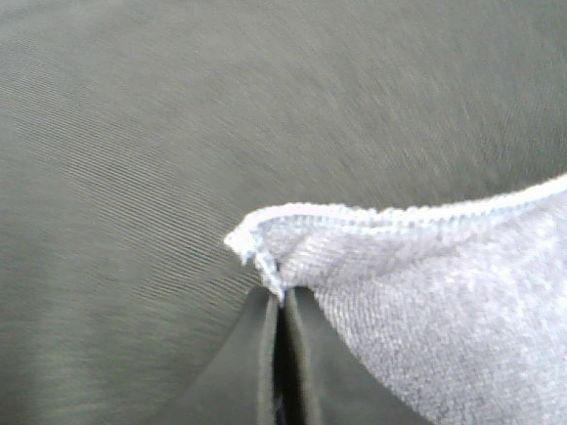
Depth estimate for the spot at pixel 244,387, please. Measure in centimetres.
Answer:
7.6
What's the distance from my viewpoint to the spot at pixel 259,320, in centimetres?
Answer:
9.8
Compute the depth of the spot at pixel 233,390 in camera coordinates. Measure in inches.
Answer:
2.9
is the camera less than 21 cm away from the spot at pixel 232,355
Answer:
Yes
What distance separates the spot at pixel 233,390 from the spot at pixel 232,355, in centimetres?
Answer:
1.1
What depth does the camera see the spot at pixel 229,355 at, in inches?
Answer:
3.4
